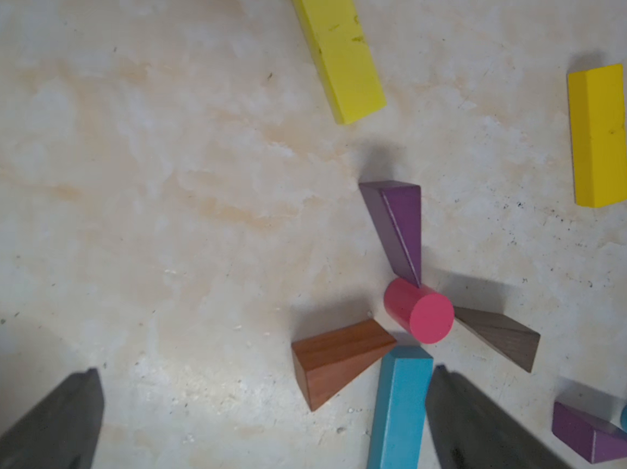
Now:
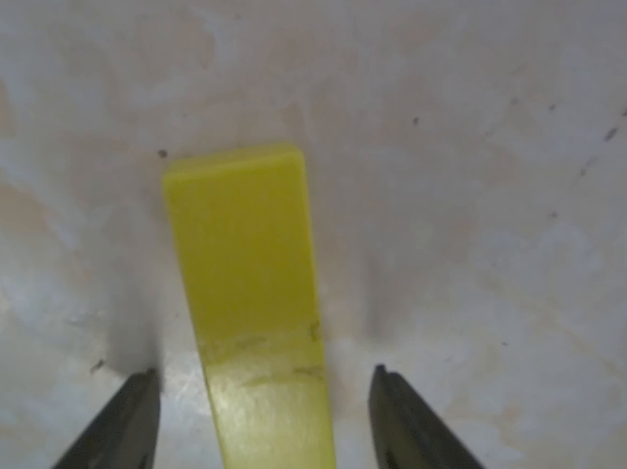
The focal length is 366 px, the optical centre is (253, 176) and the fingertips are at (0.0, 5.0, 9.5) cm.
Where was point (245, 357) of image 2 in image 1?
[332, 35]
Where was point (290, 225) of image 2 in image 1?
out of view
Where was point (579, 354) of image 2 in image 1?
[482, 40]
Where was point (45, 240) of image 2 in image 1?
[243, 17]
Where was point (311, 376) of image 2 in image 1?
[360, 42]
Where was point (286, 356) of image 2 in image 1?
[348, 33]
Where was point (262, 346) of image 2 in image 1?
[338, 29]
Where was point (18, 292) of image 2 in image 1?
[235, 42]
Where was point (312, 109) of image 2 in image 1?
out of view
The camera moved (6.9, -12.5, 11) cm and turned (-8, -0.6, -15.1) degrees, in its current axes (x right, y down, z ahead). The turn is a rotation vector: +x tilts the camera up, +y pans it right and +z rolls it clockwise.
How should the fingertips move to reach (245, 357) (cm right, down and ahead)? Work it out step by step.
Match in image 1: (332, 35)
Lens distortion: small, but non-square pixels can throw off triangulation
Depth ~ 8.2 cm
Right of the camera ~ -0.2 cm
Down from the camera ~ 3.8 cm
From the fingertips = (right, down, depth) - fingertips = (-0.2, 3.8, 8.2) - (0.0, 5.0, 9.5) = (-0.2, -1.2, -1.3) cm
Is that point where the fingertips would close? maybe
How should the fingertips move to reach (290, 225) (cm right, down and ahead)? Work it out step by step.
Match in image 1: out of view, so can't triangulate
Depth ~ 7.6 cm
Right of the camera = (x - centre x) * depth / focal length = (290 - 253) * 7.6 / 366 = 0.8 cm
Down from the camera = (y - centre y) * depth / focal length = (225 - 176) * 7.6 / 366 = 1.0 cm
From the fingertips = (right, down, depth) - fingertips = (0.8, 1.0, 7.6) - (0.0, 5.0, 9.5) = (0.8, -4.0, -1.9) cm
Is that point where the fingertips would close? no
